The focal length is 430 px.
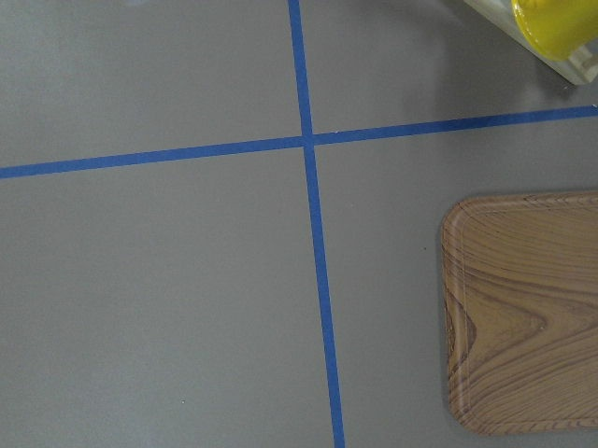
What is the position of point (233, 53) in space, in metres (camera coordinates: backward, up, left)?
(-0.406, 0.162, 0.062)

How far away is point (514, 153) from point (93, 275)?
0.414 m

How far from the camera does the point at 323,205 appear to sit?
1.345 ft

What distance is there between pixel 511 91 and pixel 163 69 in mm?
326

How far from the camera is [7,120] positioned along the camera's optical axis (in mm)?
413

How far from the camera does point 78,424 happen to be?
422 mm

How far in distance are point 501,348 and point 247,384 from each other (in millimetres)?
240

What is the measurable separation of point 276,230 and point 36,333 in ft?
0.833

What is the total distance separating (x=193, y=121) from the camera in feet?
1.343

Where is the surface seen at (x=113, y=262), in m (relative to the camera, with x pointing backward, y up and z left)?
(-0.416, -0.035, 0.178)

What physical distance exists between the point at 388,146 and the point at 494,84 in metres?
0.113

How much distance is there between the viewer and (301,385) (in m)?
0.416

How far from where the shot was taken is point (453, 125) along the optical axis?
404 mm

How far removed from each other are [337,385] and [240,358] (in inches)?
3.81

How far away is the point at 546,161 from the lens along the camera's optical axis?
1.323ft

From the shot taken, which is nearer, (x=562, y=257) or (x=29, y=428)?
(x=562, y=257)

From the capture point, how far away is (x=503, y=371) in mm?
400

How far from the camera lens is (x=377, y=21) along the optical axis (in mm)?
402

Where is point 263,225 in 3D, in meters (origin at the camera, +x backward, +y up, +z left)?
(-0.412, 0.000, 0.034)
